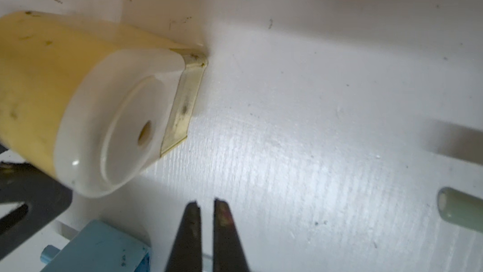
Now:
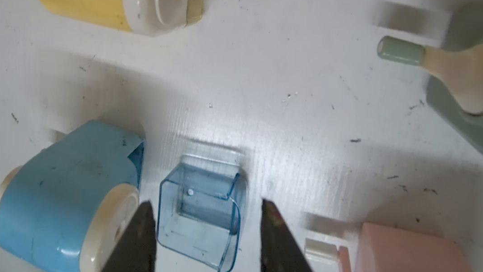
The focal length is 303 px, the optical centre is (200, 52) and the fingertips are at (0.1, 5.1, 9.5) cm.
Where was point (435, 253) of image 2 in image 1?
out of view
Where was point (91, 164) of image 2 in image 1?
out of view
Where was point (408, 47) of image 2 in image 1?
out of view
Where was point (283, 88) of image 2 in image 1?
[307, 215]
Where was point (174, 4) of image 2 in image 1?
[135, 154]
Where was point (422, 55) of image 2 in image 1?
out of view
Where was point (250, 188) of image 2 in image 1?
out of view
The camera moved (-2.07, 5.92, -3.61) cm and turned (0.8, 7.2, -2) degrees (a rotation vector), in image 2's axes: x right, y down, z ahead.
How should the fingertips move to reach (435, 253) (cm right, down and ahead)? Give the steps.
In image 1: out of view, so can't triangulate
Estimated depth ≈ 17.2 cm
Right of the camera ≈ 13.3 cm
Down from the camera ≈ 10.7 cm
From the fingertips = (right, down, depth) - fingertips = (13.3, 10.7, 17.2) - (0.1, 5.1, 9.5) = (13.2, 5.6, 7.7) cm
Between the fingers? no
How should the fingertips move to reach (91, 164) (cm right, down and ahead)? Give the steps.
In image 1: out of view, so can't triangulate
Estimated depth ≈ 18.8 cm
Right of the camera ≈ -6.8 cm
Down from the camera ≈ 6.5 cm
From the fingertips = (right, down, depth) - fingertips = (-6.8, 6.5, 18.8) - (0.1, 5.1, 9.5) = (-6.9, 1.4, 9.3) cm
Between the fingers? no
